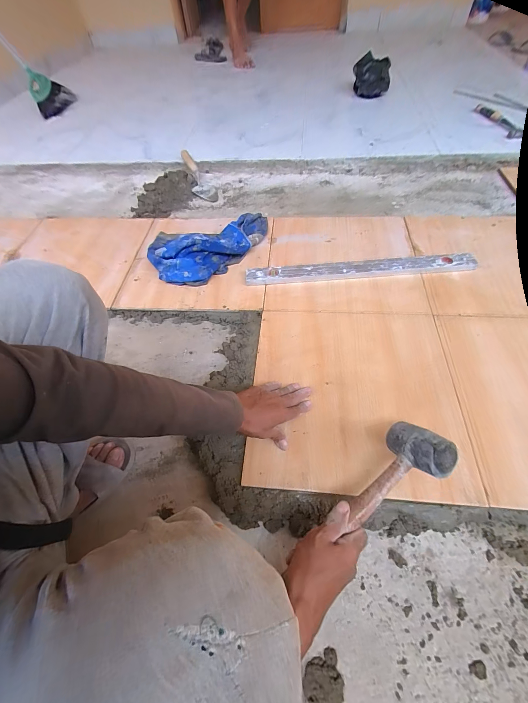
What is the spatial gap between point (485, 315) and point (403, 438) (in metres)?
0.428

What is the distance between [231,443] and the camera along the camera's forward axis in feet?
1.702

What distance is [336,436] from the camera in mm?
518

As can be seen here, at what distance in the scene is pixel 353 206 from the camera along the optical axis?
0.980 metres

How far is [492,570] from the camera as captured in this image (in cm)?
41.7

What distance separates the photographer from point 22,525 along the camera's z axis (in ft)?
0.973

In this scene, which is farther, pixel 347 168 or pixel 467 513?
pixel 347 168

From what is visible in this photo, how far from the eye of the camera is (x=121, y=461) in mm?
522

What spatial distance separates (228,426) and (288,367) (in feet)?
0.769

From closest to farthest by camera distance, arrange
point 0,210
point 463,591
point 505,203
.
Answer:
1. point 463,591
2. point 505,203
3. point 0,210

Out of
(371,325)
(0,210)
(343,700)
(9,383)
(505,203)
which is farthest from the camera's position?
(0,210)

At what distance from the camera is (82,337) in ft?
1.120

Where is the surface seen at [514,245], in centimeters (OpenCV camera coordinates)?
(67.9, -28.5, 75.6)

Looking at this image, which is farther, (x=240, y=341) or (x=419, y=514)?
(x=240, y=341)

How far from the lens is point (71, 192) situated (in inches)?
46.76

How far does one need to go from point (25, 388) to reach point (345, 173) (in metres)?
1.228

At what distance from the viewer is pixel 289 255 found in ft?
2.668

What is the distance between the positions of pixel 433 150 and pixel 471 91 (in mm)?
638

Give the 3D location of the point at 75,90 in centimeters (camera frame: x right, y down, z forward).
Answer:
(-123.5, -171.2, 190.0)

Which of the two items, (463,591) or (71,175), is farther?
(71,175)

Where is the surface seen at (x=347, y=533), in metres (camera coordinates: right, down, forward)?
(0.110, 0.241, 0.363)

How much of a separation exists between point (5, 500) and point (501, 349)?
846 millimetres

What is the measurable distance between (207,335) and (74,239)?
0.605 m
